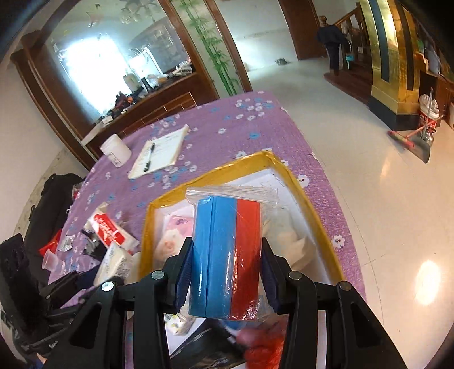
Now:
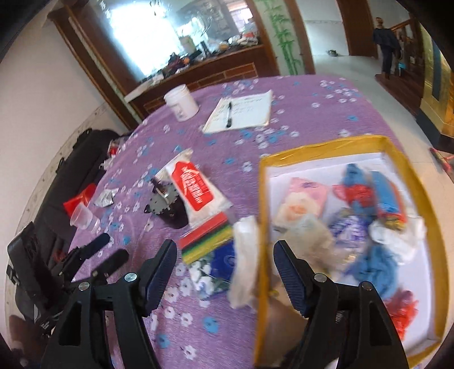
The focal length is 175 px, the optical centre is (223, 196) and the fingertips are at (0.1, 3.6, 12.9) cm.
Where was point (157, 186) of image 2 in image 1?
[87, 234]
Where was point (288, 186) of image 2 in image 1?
[167, 224]
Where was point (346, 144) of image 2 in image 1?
[222, 172]
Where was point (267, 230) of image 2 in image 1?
[144, 265]
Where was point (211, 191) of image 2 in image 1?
[122, 234]
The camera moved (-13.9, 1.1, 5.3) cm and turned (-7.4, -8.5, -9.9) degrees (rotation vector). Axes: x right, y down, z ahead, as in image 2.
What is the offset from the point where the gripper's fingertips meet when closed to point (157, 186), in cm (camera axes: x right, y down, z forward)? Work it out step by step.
Same point in image 1: (87, 234)
Lens distortion: too large to triangulate
Estimated depth ~ 25.7 cm
Right of the camera ~ -10.2 cm
Down from the camera ~ -1.5 cm
Offset = (right, down, depth) - fingertips = (-10.2, -1.5, 25.7) - (0.1, 3.6, 12.9) = (-10.3, -5.1, 12.8) cm
If I closed now, would that point be between the fingertips? no
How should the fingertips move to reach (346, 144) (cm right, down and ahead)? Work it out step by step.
Same point in image 1: (222, 172)
Lens distortion: too large to triangulate
Estimated depth ~ 20.9 cm
Right of the camera ~ 18.5 cm
Down from the camera ~ -7.8 cm
Offset = (right, down, depth) - fingertips = (18.5, -7.8, 20.9) - (0.1, 3.6, 12.9) = (18.4, -11.4, 8.0) cm
If I closed now, would that point be between the fingertips? no
